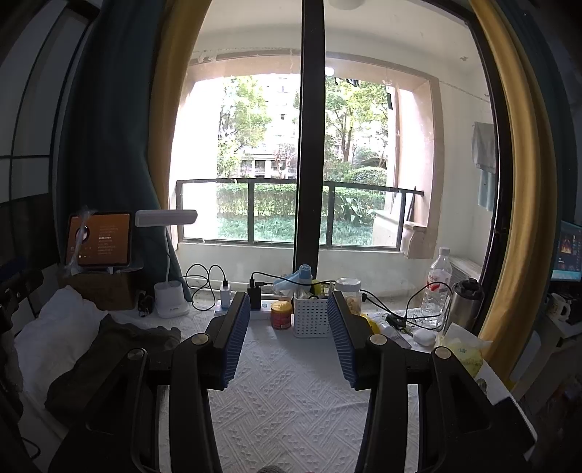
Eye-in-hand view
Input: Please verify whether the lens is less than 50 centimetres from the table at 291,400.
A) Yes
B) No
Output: A) Yes
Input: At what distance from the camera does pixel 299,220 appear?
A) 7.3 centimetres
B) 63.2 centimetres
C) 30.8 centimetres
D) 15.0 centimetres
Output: B) 63.2 centimetres
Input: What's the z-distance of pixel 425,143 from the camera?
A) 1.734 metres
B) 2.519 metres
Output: A) 1.734 metres
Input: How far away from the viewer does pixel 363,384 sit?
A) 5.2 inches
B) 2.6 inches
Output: B) 2.6 inches
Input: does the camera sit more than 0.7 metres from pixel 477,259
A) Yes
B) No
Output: A) Yes
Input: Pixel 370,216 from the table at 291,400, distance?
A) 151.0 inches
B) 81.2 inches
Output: B) 81.2 inches
